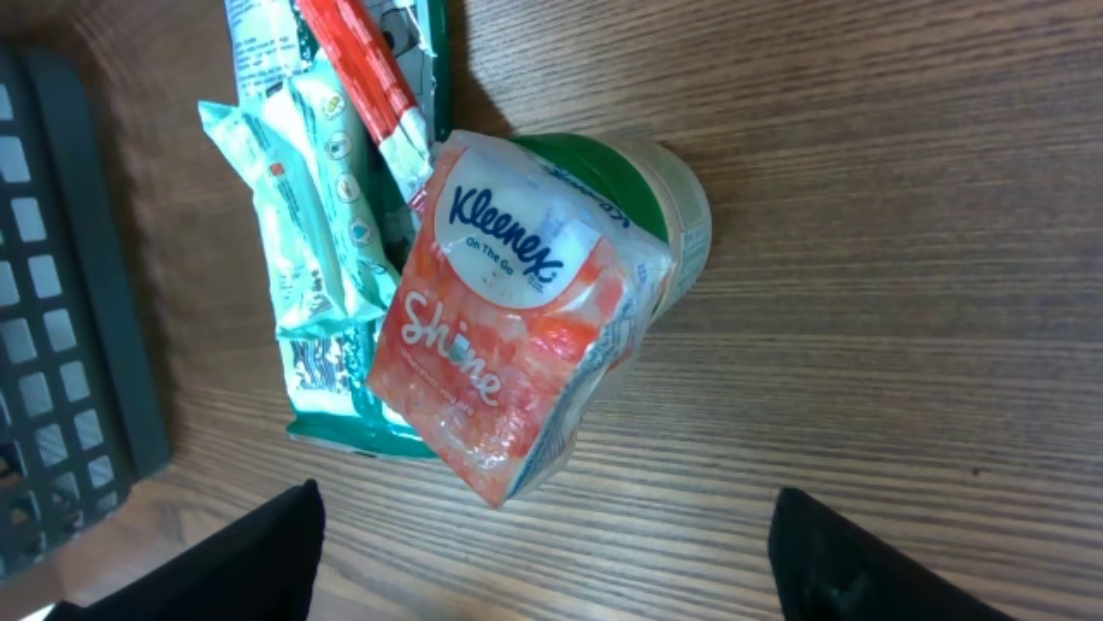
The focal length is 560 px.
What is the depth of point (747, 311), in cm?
20.6
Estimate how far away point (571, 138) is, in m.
0.145
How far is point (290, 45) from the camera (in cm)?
25.9
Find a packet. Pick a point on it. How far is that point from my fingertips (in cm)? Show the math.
Where the fingertips would meet: at (544, 515), depth ≈ 9.5 cm
Packet: at (535, 275), depth ≈ 11.1 cm
Forward = object depth − fingertip depth = 11.1 − 9.5 = 1.6 cm
Right of the fingertips ≈ -0.2 cm
Down from the fingertips ≈ -4.2 cm
Straight-line distance = √(forward² + right² + down²) = √(1.6² + (-0.2)² + (-4.2)²) = 4.5 cm
